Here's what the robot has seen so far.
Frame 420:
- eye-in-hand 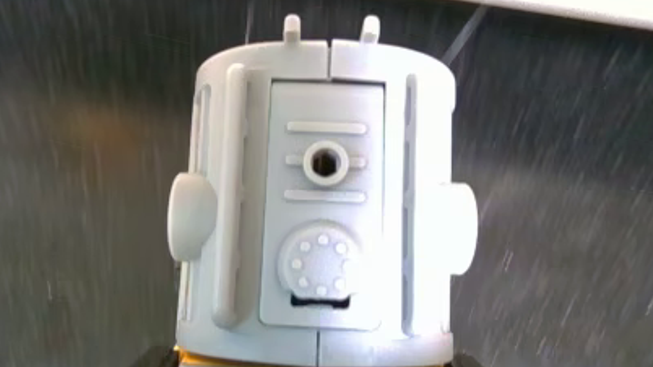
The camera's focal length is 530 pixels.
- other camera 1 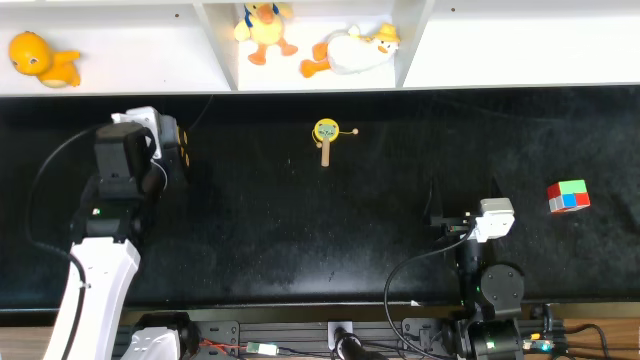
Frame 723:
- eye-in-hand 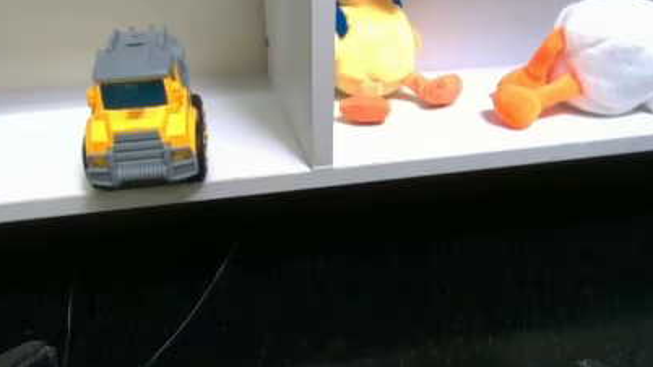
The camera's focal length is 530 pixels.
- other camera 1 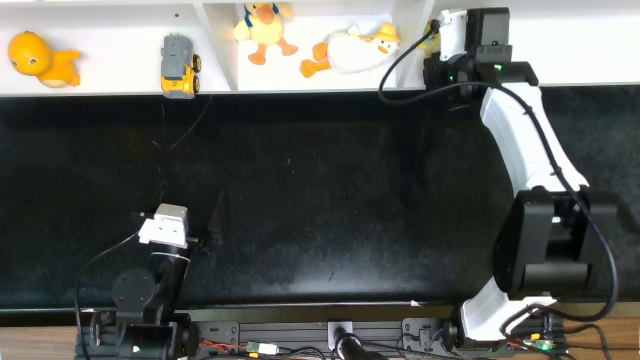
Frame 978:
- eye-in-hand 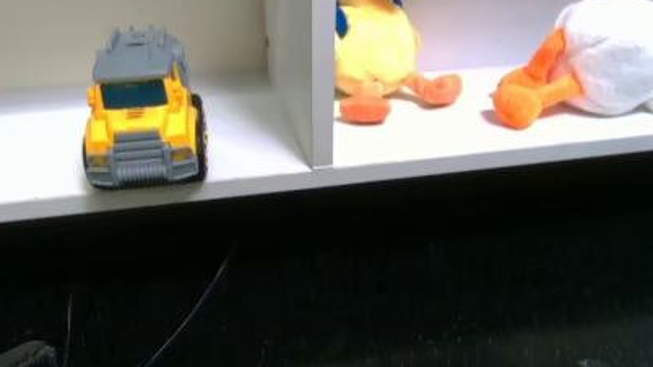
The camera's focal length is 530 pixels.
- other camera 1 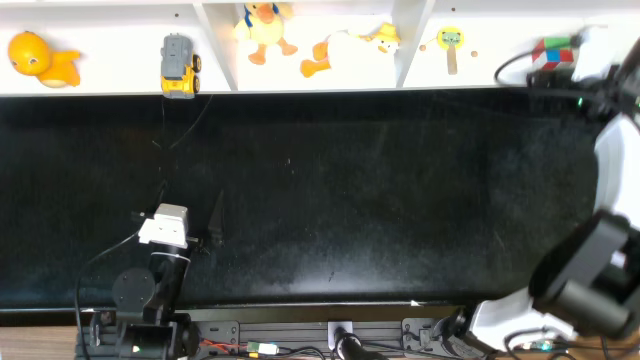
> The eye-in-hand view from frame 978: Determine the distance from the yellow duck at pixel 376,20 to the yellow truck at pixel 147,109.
17.7 cm
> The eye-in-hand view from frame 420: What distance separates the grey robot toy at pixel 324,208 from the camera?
8.1 cm
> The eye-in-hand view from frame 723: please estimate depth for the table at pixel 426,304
34.6 cm
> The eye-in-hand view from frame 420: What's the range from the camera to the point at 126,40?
26.2 cm
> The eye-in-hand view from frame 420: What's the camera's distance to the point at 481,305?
23.0 cm
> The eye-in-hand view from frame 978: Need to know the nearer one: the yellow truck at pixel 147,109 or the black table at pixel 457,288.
The yellow truck
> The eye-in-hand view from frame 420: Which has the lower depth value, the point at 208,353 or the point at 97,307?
The point at 208,353
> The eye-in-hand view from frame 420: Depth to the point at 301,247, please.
7.7 cm
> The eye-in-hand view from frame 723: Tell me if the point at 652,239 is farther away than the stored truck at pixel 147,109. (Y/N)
Y
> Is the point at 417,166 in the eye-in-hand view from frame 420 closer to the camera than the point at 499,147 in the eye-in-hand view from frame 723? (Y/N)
Y
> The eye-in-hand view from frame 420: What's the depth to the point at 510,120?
25.9 cm
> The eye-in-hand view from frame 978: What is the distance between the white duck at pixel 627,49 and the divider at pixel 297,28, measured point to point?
20.4 cm
